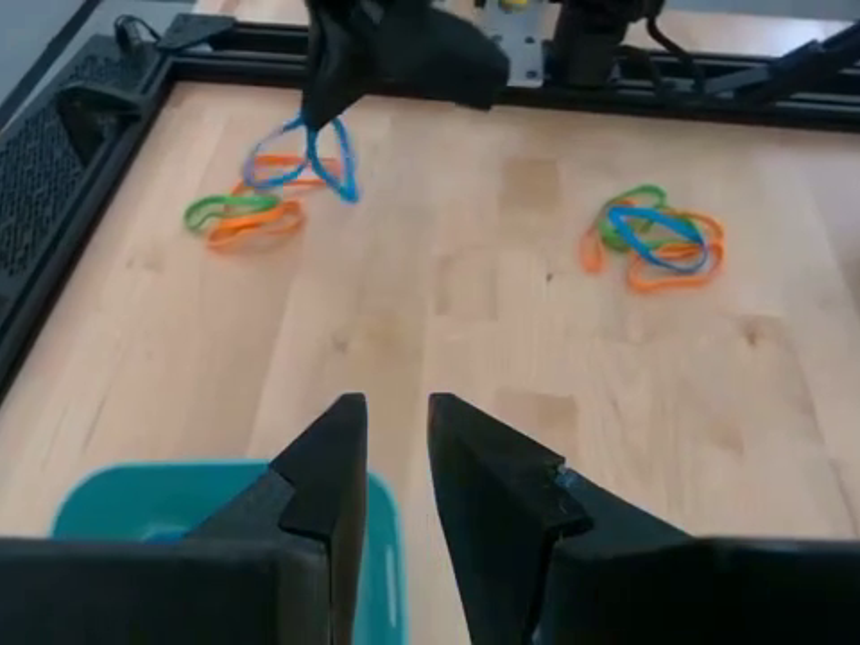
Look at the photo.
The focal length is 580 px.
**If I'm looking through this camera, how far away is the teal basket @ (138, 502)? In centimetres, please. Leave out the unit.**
28.7

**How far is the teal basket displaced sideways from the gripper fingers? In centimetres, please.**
11.3 to the left

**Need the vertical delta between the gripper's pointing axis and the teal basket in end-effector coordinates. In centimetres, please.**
12.4 down

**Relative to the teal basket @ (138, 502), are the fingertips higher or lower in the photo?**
higher

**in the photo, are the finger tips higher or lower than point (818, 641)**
higher

